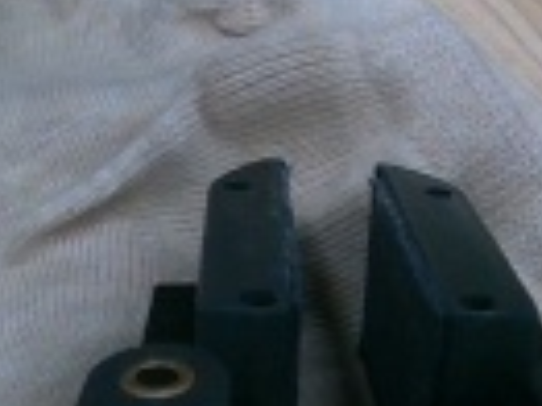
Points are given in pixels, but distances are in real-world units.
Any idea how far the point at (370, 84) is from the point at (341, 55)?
5 mm
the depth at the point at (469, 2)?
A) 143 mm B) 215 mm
A)
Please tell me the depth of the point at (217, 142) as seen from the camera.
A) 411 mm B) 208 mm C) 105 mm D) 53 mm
C)
